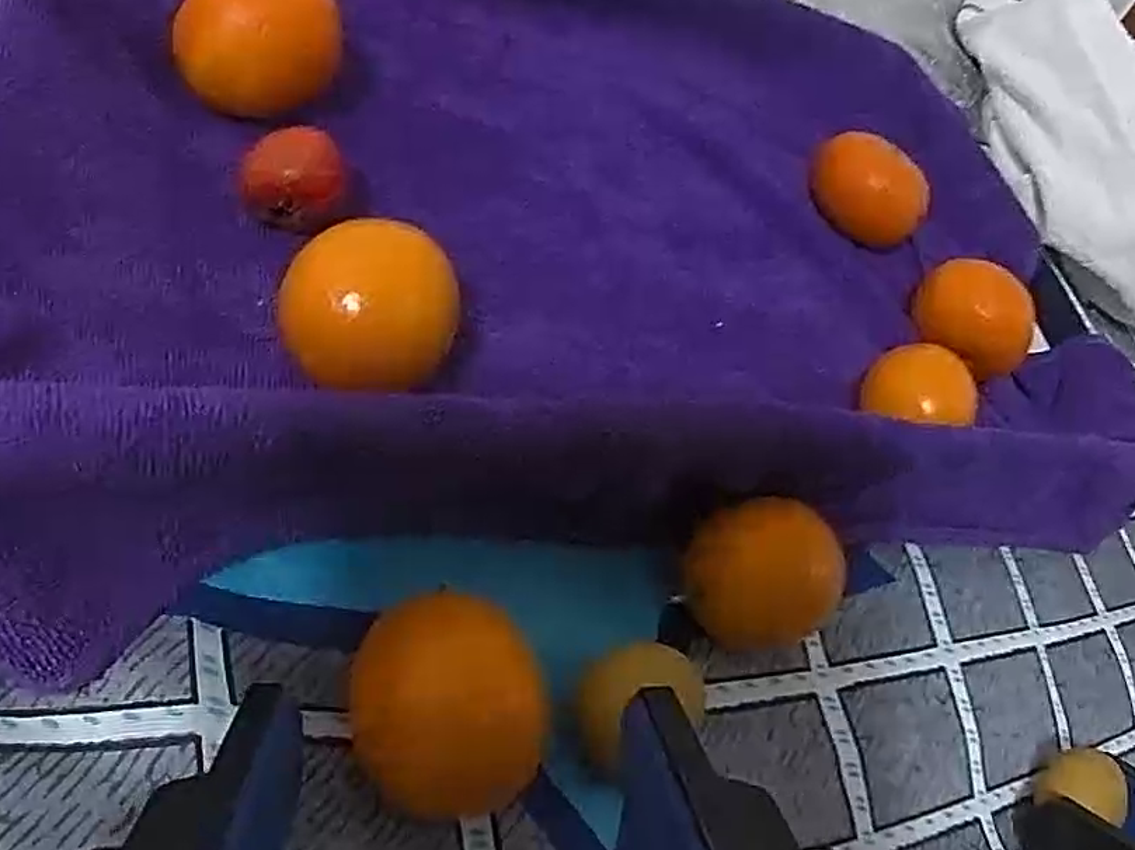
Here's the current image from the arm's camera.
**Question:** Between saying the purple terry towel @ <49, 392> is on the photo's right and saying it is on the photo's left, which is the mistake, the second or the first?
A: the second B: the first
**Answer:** B

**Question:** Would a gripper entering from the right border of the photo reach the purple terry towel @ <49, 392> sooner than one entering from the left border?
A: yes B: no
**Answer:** B

